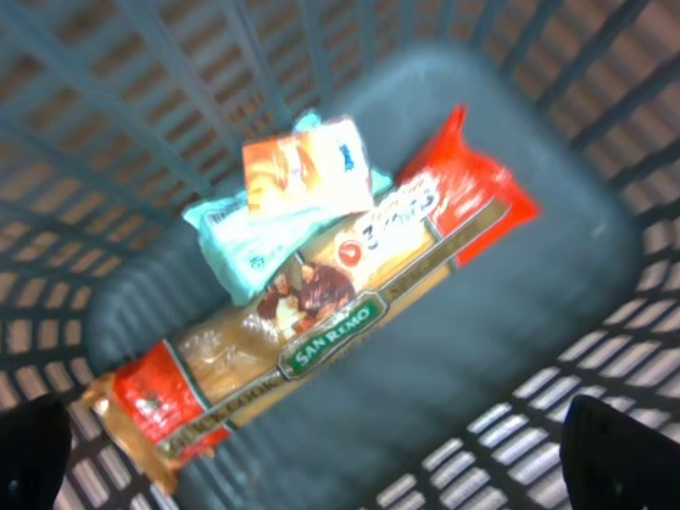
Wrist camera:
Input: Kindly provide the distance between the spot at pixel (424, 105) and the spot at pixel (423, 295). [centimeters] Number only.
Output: 13.7
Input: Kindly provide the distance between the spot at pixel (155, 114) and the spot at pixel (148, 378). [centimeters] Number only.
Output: 16.3
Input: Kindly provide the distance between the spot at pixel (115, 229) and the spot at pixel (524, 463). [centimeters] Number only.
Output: 26.4
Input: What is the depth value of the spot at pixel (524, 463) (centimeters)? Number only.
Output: 23.0
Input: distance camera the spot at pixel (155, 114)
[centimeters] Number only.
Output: 22.8
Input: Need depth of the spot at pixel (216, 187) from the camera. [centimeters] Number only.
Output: 32.3
